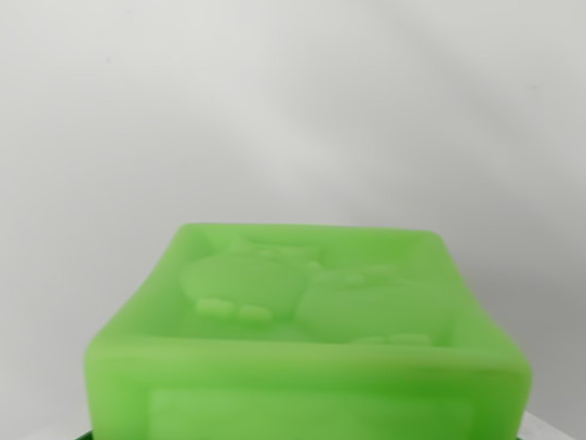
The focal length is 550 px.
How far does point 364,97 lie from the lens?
8.96 inches

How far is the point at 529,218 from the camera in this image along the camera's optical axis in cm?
23.9

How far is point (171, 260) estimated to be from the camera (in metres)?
0.093

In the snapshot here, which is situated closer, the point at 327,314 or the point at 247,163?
the point at 327,314

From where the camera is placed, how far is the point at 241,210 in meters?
0.242

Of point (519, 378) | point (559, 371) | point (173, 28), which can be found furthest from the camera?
point (559, 371)

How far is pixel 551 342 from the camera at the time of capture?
253 mm

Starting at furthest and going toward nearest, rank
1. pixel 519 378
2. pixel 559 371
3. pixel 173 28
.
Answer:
pixel 559 371, pixel 173 28, pixel 519 378

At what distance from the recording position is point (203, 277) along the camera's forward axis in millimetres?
87

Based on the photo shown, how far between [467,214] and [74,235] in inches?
6.86

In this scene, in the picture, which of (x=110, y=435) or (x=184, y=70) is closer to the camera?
(x=110, y=435)

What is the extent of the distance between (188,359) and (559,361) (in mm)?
238

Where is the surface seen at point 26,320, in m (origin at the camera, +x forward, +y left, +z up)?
(0.259, 0.123, -0.047)

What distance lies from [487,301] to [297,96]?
4.97 inches

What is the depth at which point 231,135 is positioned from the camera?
0.234 metres

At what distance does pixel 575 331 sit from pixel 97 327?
0.732 feet

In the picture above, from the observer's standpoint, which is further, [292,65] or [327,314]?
[292,65]

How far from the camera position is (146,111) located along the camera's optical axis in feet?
0.763

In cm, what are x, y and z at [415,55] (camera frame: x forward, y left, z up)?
(22.3, -5.0, 6.7)

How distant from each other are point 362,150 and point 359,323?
162 millimetres

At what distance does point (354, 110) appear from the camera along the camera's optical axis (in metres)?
0.229

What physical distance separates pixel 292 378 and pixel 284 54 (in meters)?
0.178

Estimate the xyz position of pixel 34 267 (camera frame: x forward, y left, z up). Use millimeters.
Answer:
(252, 116, -21)
